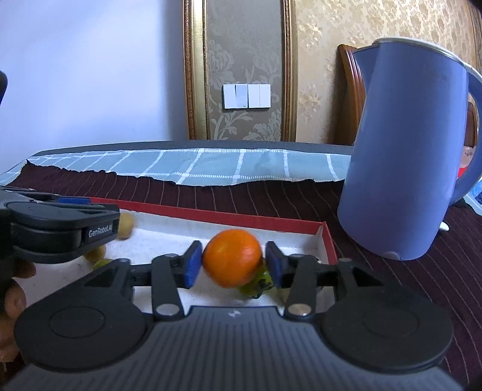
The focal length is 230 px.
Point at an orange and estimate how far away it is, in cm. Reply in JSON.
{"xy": [231, 257], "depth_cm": 12.0}
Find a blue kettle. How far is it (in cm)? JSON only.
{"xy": [400, 186], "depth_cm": 17.6}
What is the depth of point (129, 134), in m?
0.828
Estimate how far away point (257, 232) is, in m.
0.225
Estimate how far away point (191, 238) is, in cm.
23.8
